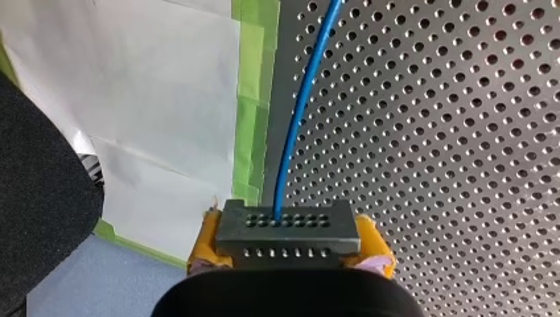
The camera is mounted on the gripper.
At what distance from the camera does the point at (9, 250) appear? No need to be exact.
About 57 cm.

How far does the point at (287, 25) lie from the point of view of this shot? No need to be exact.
About 38 cm.

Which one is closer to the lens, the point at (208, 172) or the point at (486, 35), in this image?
The point at (486, 35).

